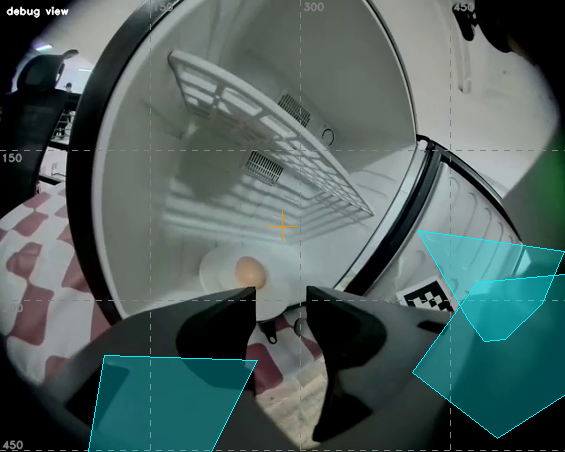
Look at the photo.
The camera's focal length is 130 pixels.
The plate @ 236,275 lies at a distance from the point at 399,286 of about 31.9 cm.
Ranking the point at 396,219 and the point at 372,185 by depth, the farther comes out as the point at 372,185.
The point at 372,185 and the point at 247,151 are 28.4 cm apart.
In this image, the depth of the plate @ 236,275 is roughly 20.3 cm.
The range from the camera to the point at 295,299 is 22.9 cm.
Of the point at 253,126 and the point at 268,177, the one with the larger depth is the point at 268,177.
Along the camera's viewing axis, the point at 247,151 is 24.9 cm out.
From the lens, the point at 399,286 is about 20.7 cm away.
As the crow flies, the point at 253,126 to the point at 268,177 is 18.0 cm.
